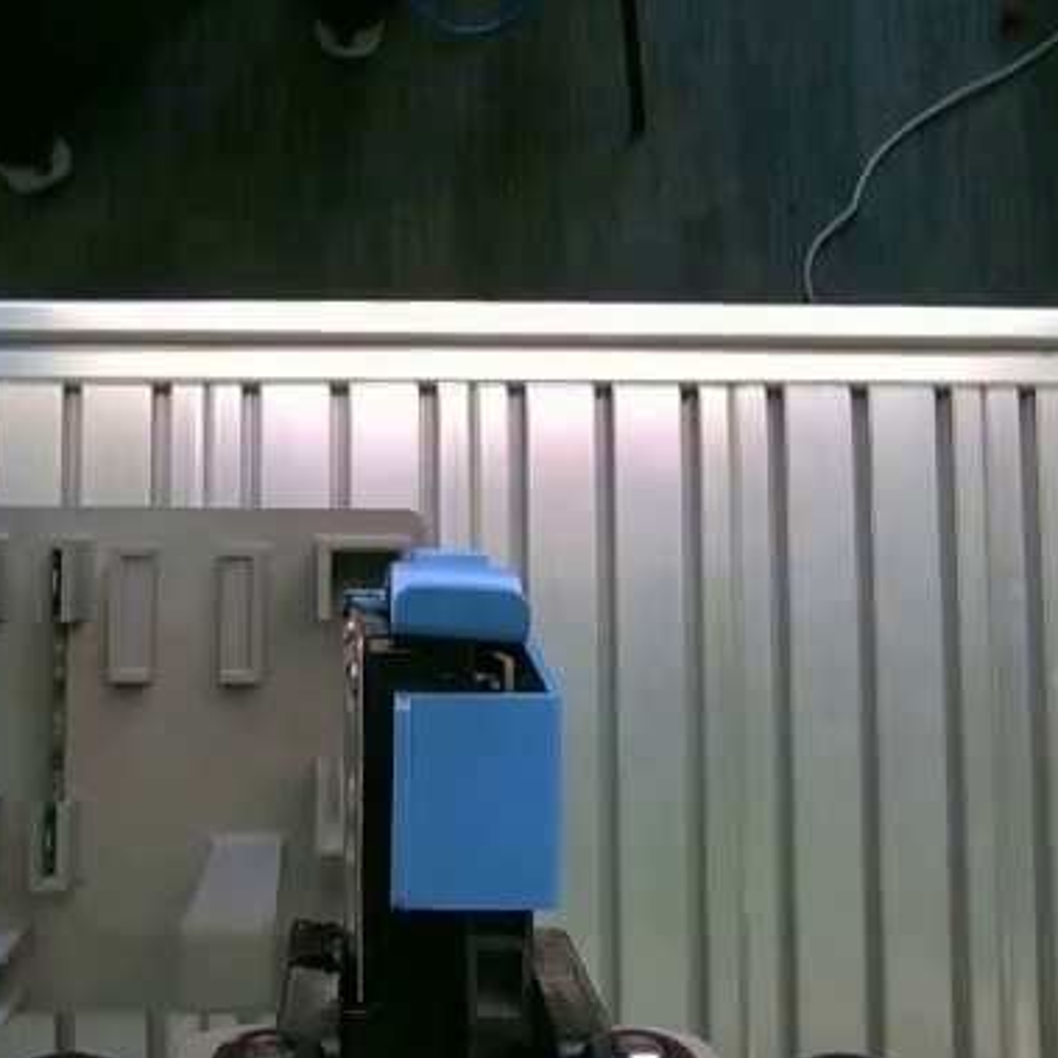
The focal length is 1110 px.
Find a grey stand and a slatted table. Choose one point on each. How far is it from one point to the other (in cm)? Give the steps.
Grey stand: at (168, 741), depth ~ 47.4 cm
Slatted table: at (869, 741), depth ~ 49.4 cm
Offset across the image ~ 31.1 cm
Depth offset = 49.4 - 47.4 = 2.0 cm
Straight-line distance = sqrt(offset across the image**2 + depth offset**2) = sqrt(31.1**2 + 2.0**2) = 31.2 cm
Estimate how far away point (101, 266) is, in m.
1.308
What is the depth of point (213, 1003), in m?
0.337
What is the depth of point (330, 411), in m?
0.496
